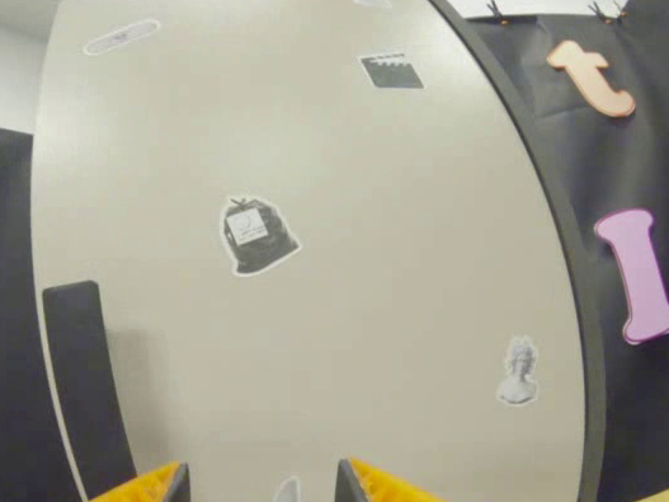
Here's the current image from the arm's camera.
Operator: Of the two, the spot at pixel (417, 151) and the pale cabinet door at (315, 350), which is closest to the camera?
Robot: The pale cabinet door at (315, 350).
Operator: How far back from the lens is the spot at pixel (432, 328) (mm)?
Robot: 252 mm.
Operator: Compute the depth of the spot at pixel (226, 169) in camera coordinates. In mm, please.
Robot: 271 mm.
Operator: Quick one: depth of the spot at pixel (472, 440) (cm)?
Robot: 23.4 cm.
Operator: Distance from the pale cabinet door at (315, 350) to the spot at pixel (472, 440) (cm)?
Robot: 12.9 cm.
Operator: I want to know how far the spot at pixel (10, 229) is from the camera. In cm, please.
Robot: 75.1 cm.
